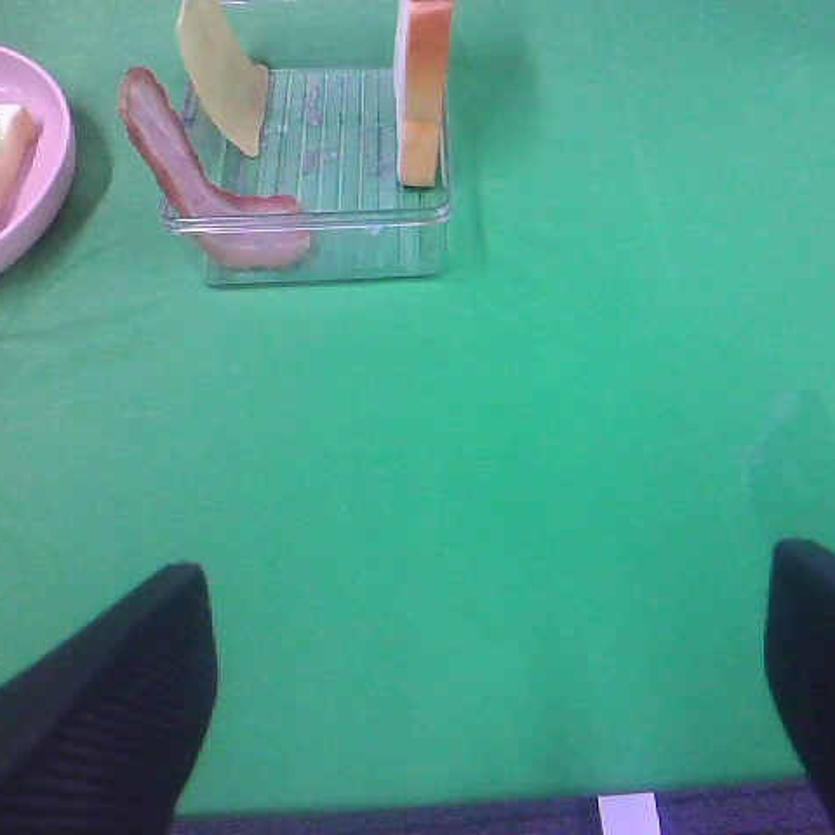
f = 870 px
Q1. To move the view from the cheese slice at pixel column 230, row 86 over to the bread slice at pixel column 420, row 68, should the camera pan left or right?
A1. right

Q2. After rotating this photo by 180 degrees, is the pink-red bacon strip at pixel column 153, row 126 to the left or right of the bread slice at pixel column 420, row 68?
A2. right

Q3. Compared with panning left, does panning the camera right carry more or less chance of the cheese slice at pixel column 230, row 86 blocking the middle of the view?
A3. less

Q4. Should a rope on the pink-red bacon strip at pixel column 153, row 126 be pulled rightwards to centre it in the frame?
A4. yes

